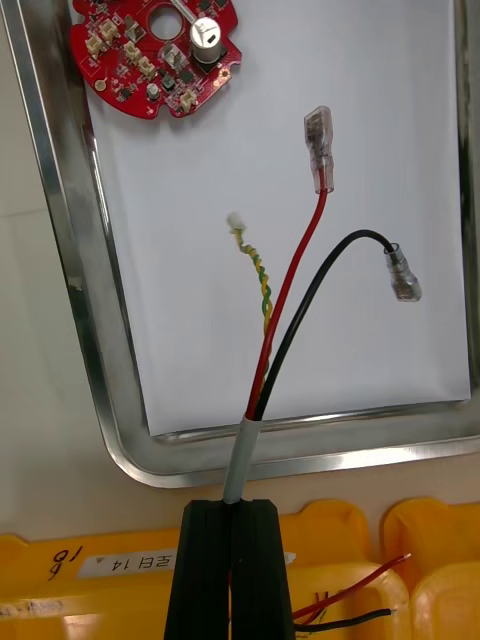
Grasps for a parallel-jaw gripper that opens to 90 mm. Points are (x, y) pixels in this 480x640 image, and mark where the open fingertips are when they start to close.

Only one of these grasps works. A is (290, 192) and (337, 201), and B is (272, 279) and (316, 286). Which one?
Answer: A

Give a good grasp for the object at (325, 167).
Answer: [[280, 205], [344, 217]]

